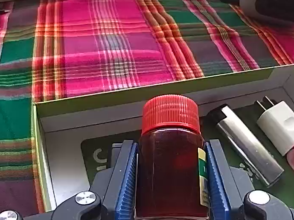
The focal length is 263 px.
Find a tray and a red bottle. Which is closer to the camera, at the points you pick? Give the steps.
Tray: pixel (67, 119), depth ≈ 17.2 cm
Red bottle: pixel (171, 169), depth ≈ 10.1 cm
Comparison: 10.1 < 17.2
Closer: red bottle
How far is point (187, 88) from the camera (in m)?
0.200
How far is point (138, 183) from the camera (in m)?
0.104
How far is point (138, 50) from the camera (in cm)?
25.8
